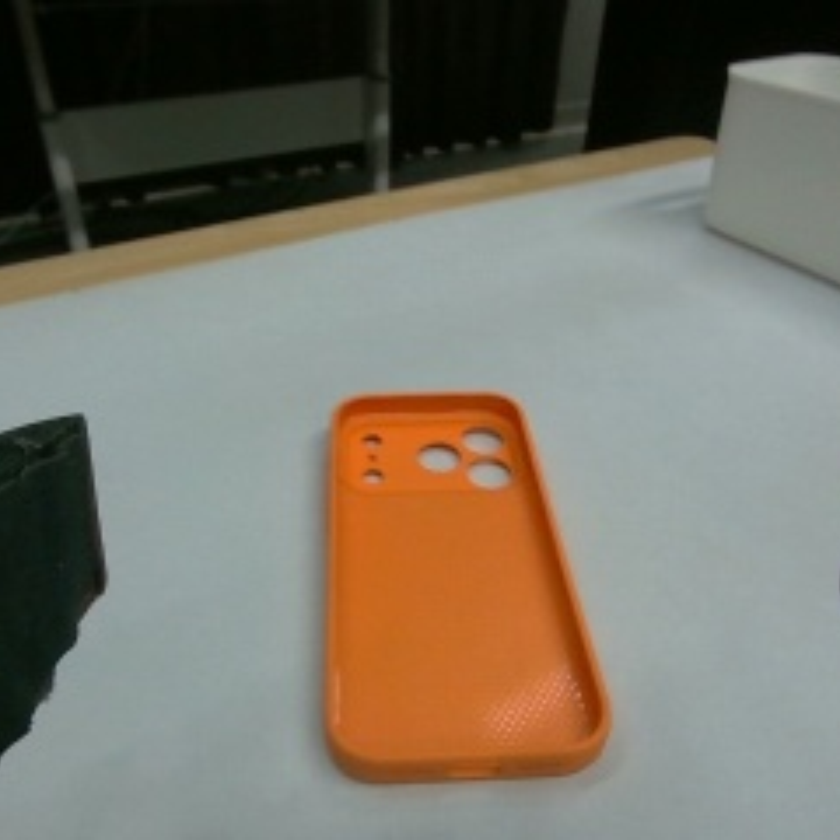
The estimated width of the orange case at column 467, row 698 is 8 cm.
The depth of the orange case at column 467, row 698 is 21 cm.
